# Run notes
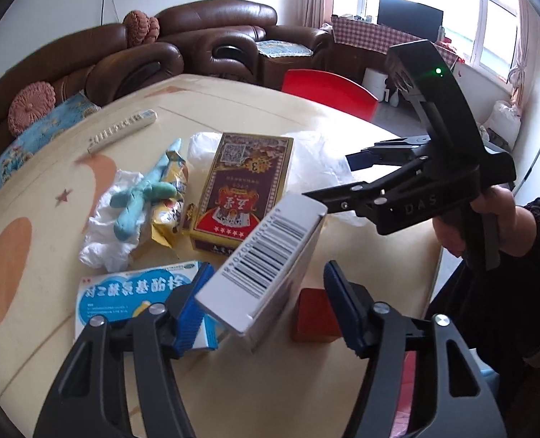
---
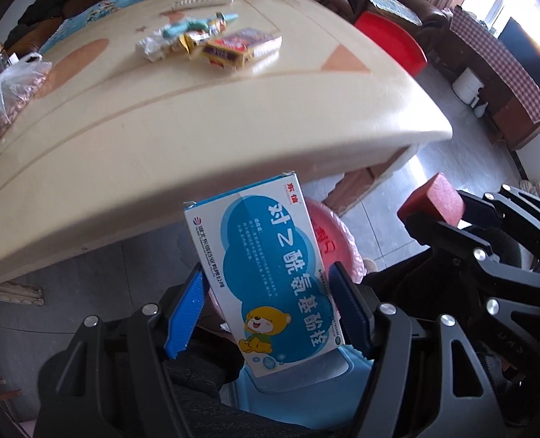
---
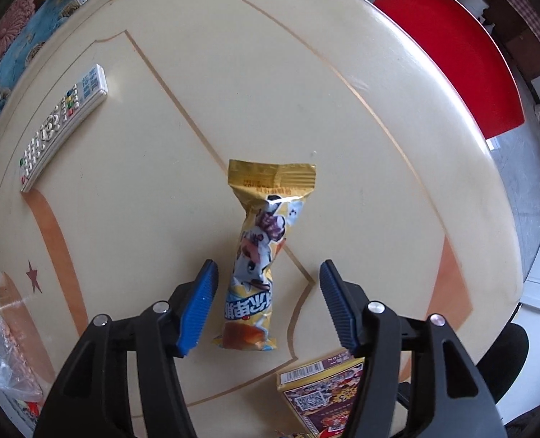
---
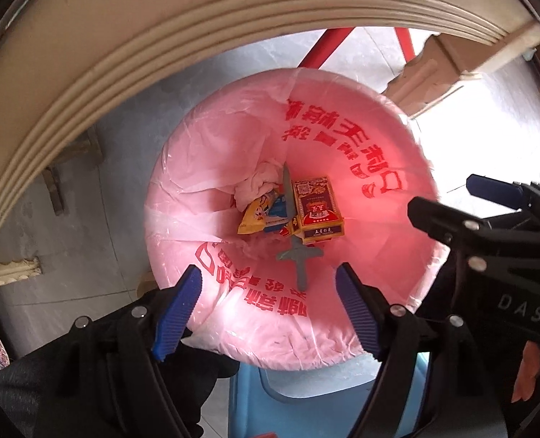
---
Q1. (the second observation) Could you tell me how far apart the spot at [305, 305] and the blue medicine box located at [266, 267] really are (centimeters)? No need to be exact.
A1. Approximately 3 cm

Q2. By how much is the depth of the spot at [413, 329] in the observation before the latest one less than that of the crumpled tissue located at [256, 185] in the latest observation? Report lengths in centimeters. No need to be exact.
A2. 26 cm

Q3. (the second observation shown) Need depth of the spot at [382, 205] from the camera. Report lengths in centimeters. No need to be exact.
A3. Approximately 72 cm

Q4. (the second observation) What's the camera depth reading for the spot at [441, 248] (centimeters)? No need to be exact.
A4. Approximately 9 cm

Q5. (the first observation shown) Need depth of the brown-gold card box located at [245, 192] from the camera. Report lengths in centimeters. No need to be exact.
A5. Approximately 16 cm

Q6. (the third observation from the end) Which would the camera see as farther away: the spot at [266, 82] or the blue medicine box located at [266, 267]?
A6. The spot at [266, 82]

